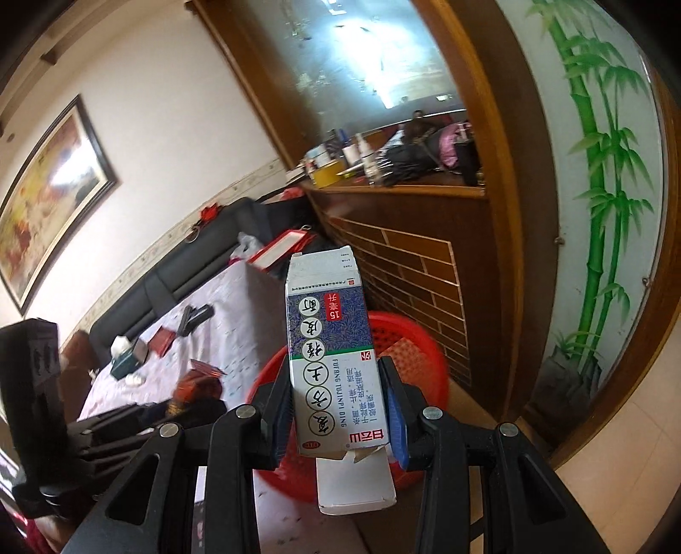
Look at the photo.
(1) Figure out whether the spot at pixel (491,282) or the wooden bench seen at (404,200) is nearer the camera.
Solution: spot at pixel (491,282)
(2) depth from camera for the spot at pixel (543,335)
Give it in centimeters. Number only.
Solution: 44
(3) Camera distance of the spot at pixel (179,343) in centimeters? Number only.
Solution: 55
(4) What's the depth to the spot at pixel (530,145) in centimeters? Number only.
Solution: 23
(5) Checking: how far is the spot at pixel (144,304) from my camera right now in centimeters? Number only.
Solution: 147
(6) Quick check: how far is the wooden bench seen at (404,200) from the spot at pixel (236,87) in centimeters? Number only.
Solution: 175
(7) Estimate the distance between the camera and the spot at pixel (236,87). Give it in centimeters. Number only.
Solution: 131
